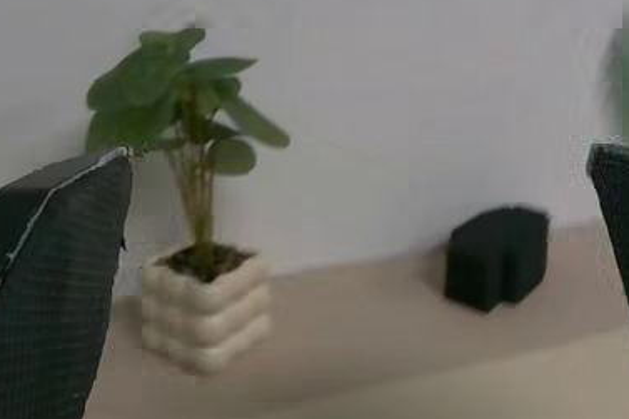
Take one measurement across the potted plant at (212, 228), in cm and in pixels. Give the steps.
Actual size: about 27.5 cm
Endpoints: (156, 32), (247, 348)
Size in the image = sqrt((247 - 156)^2 + (348 - 32)^2) = 329 px
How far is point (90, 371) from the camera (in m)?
0.082
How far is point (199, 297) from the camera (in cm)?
53.2
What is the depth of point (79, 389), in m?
0.078
